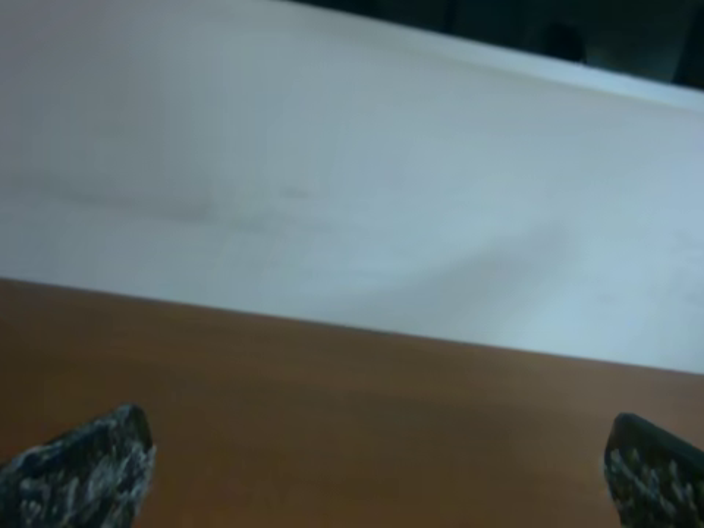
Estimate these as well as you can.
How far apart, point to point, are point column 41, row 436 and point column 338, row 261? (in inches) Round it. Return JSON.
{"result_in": 14}
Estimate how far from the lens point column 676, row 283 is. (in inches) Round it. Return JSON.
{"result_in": 25}
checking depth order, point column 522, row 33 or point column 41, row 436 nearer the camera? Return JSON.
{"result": "point column 41, row 436"}
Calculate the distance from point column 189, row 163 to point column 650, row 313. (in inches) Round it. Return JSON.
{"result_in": 26}
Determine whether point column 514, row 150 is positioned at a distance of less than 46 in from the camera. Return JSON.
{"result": true}
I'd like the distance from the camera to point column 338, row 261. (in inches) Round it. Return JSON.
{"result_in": 25}
